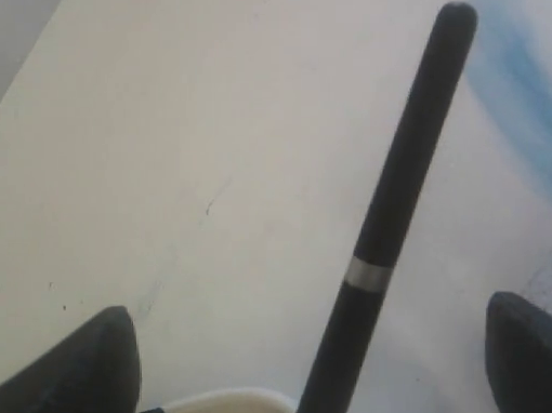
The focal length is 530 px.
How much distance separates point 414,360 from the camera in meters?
0.146

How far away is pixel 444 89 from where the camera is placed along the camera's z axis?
10.7 cm

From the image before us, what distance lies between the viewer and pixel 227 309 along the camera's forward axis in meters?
0.200

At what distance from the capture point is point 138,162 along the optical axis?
265mm

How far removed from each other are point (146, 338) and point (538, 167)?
0.166 metres

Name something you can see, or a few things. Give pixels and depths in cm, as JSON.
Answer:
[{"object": "brush", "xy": [398, 189], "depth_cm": 11.0}]

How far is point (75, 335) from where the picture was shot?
10.7cm

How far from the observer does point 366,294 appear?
0.110m

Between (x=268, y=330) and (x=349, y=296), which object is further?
(x=268, y=330)

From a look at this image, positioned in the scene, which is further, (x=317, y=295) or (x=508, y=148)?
(x=317, y=295)

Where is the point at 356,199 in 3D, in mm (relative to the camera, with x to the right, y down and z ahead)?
(26, -2, 171)

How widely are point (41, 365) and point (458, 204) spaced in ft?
0.357

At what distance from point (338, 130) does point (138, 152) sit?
0.401ft

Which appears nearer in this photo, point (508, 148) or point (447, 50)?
point (447, 50)

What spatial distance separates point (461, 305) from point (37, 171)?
0.927 ft

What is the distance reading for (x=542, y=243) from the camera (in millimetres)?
130

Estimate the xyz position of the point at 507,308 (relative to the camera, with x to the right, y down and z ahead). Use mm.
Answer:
(46, 20, 105)

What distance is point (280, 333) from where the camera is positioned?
18.0cm
